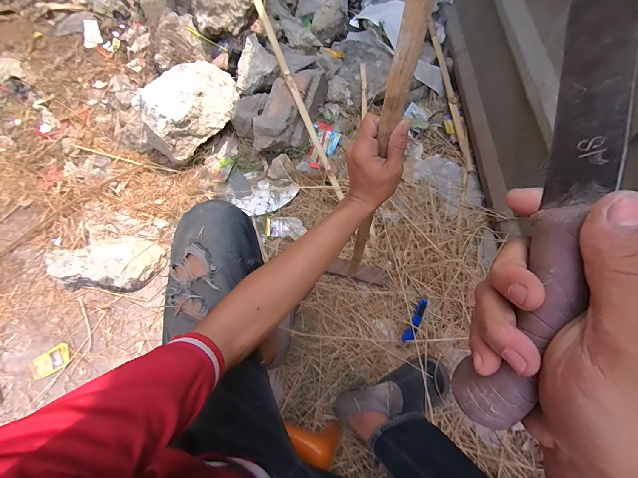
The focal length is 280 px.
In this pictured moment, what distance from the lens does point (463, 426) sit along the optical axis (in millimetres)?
730

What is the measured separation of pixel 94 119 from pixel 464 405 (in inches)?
56.83

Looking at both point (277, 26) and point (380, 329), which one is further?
point (277, 26)

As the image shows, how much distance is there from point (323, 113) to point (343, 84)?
0.130 m

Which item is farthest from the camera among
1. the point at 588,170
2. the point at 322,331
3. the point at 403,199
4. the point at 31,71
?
the point at 31,71

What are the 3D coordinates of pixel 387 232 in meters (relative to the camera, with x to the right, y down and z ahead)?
(0.225, -0.020, 0.917)

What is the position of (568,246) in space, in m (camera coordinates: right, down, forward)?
(0.118, 0.004, 0.133)

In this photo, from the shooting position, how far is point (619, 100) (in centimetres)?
13.5

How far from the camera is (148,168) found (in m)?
1.007

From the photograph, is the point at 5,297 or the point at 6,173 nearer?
the point at 5,297

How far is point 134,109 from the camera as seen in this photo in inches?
42.86

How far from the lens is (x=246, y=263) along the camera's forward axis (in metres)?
0.457

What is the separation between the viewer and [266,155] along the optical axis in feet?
3.323

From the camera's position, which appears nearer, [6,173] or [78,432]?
[78,432]

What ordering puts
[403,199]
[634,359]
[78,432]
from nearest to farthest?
[634,359]
[78,432]
[403,199]

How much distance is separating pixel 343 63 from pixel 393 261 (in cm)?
81.4

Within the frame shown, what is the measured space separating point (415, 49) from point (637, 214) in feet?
0.738

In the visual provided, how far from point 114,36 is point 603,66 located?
1.668m

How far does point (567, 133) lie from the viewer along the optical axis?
0.153m

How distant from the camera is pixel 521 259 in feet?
0.502

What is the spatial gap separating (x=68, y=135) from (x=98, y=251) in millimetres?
535

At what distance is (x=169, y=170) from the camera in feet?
3.281

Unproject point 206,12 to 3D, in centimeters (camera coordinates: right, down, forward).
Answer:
(-40.4, -81.2, 100.2)
